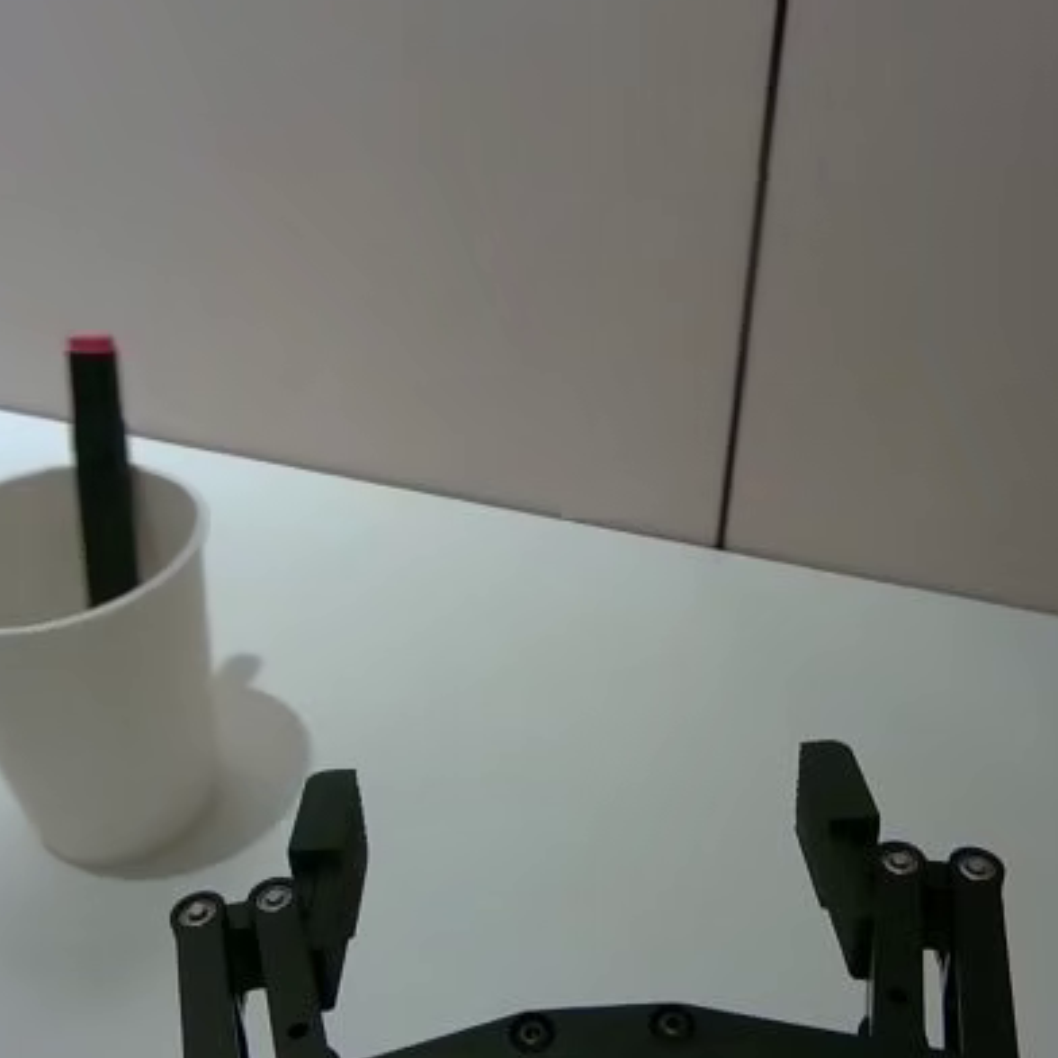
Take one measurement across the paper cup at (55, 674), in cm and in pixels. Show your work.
Real size ≈ 12.9 cm
Opposite edges: (45, 471), (64, 856)
Size in pixels = √((64 − 45)² + (856 − 471)²) = 385 px
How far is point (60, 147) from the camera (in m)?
0.510
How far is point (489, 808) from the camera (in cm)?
37.9
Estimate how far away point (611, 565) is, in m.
0.493
